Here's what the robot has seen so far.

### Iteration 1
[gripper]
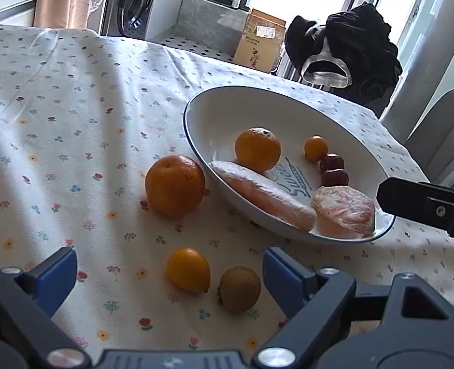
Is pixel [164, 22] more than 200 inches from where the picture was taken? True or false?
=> false
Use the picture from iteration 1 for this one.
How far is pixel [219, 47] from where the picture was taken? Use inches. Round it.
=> 108 inches

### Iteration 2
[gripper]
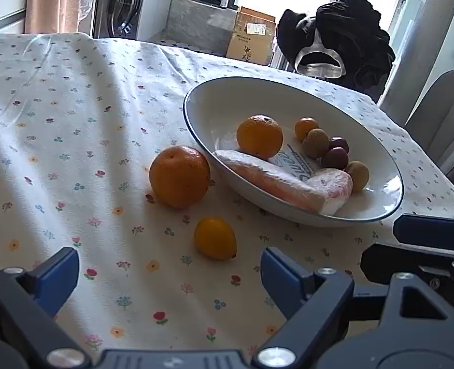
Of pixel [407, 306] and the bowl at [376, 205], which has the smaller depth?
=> pixel [407, 306]
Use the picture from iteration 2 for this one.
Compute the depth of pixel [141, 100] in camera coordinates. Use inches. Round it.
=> 14 inches
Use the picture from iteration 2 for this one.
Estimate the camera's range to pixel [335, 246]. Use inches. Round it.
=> 10 inches
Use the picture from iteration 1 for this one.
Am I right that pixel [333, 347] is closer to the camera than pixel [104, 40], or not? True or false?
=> true
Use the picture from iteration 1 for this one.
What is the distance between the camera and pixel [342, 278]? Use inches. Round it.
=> 4 inches
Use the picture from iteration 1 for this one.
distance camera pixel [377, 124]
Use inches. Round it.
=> 22 inches
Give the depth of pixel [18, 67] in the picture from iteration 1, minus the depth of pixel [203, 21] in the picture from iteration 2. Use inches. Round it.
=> -91 inches
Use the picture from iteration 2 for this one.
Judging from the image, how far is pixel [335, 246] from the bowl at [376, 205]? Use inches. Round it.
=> 2 inches
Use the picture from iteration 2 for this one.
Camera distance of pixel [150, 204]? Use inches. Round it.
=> 9 inches
